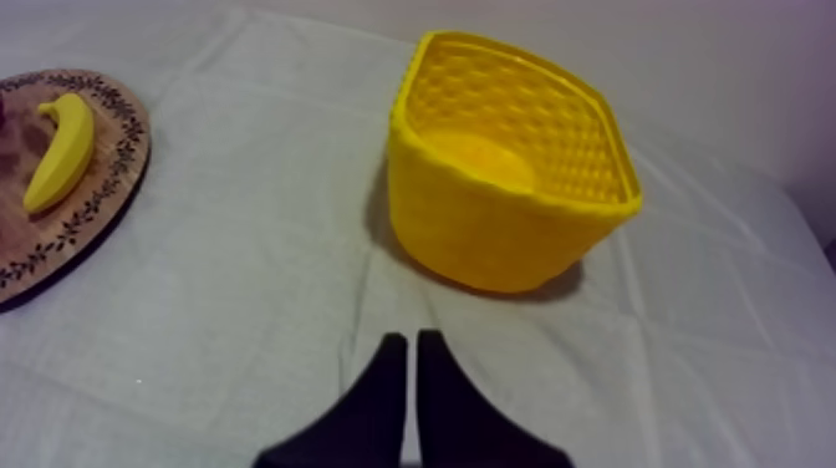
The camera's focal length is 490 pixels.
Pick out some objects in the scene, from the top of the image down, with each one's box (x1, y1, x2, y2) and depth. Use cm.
1. white tablecloth: [0, 5, 836, 468], 31.1 cm
2. yellow plastic basket: [388, 31, 642, 292], 46.2 cm
3. round wooden tray: [0, 70, 151, 312], 25.3 cm
4. yellow toy banana: [24, 93, 95, 214], 28.8 cm

